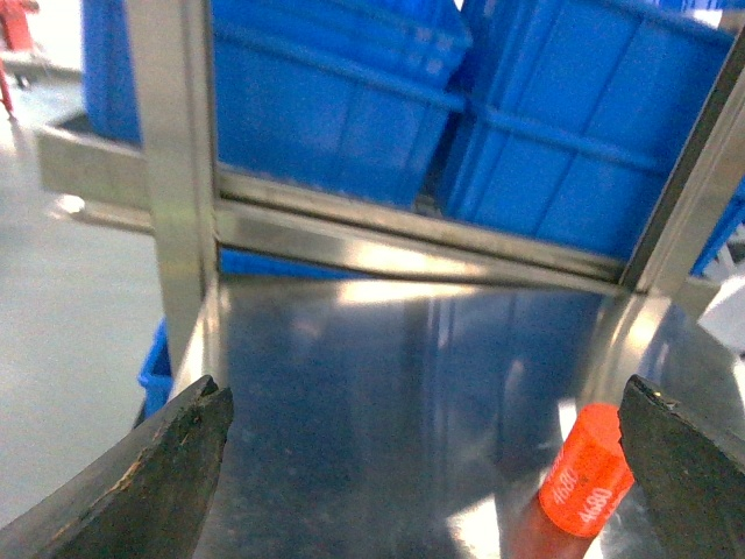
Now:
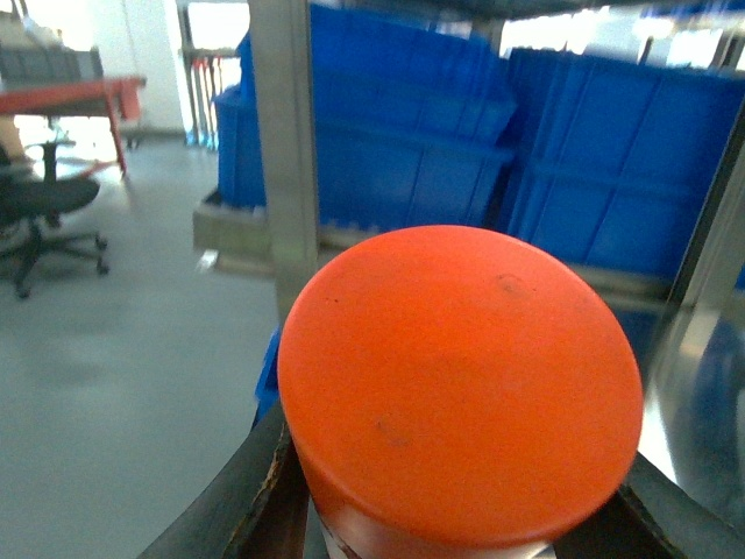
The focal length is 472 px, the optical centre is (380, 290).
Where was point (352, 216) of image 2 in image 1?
[263, 163]
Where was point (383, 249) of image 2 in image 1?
moved
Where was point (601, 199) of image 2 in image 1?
[560, 162]
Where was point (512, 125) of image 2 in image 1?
[464, 66]
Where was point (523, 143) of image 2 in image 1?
[476, 88]
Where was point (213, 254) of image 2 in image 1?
[72, 198]
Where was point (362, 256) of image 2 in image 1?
moved
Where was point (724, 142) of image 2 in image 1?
[697, 106]
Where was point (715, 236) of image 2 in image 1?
[681, 213]
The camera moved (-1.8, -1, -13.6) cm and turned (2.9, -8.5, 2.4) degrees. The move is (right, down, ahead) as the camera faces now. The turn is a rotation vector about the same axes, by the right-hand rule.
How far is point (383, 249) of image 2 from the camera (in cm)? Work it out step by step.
Same point in image 1: it moved, so can't triangulate
Estimated depth: about 7.1 cm
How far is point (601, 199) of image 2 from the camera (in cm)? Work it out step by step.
Same point in image 1: (560, 162)
Lens distortion: small
With the camera's turn undone = (560, 162) rotated by (-2.9, 8.5, -2.4) degrees = (637, 170)
Parallax in x = 637 - 601 = 36 px
Pixels from centre = 637 - 380 = 257 px
Depth = (focal length * move right - pixels from centre * move ahead) / parallax = (472 * (-1.8) - 257 * (-13.6)) / 36 = (-849.6 - (-3495.2)) / 36 = 2645.6 / 36 = 73.5 cm
